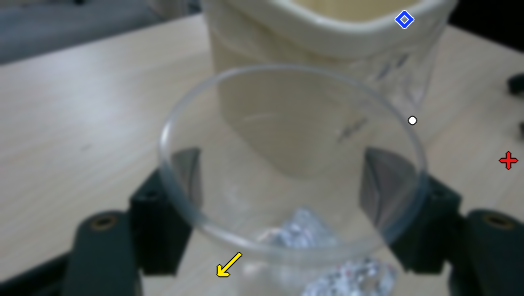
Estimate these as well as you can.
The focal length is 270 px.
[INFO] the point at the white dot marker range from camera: 318 millimetres
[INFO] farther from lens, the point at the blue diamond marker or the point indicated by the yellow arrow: the point indicated by the yellow arrow
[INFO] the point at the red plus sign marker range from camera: 285 millimetres
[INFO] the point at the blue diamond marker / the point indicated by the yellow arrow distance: 204 millimetres
